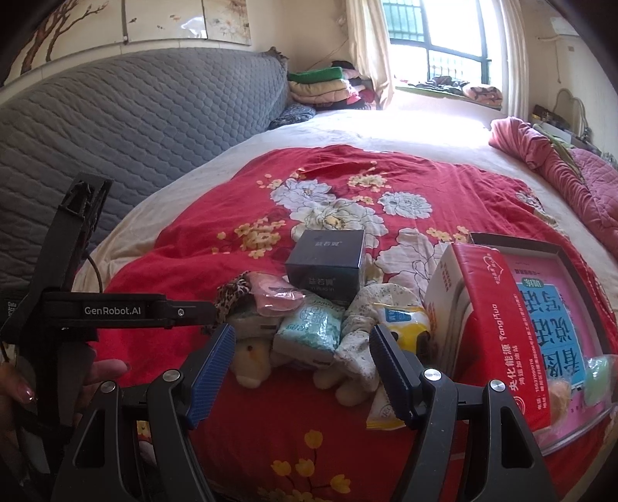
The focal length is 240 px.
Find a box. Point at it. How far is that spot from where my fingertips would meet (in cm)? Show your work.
Where the fingertips would meet: pixel (306, 330), depth ≈ 12.9 cm
Box: pixel (325, 262), depth ≈ 22.8 cm
Forward = object depth − fingertip depth = 22.8 − 12.9 = 9.9 cm
Right of the fingertips ≈ 1.9 cm
Down from the fingertips ≈ -3.8 cm
Distance = √(forward² + right² + down²) = √(9.9² + 1.9² + (-3.8)²) = 10.8 cm
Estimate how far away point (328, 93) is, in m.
1.487
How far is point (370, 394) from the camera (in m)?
0.172
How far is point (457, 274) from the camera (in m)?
0.167
